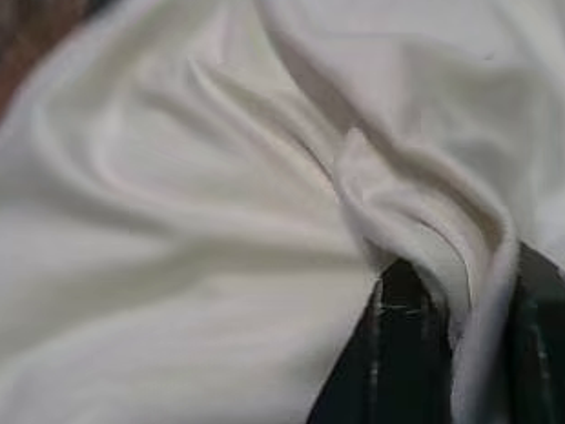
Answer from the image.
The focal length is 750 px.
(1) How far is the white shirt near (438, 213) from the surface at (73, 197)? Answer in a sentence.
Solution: Measured point to point, the white shirt near (438, 213) and the surface at (73, 197) are 2.8 inches apart.
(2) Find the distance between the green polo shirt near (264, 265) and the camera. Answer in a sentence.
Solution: I can't find the green polo shirt in this picture.
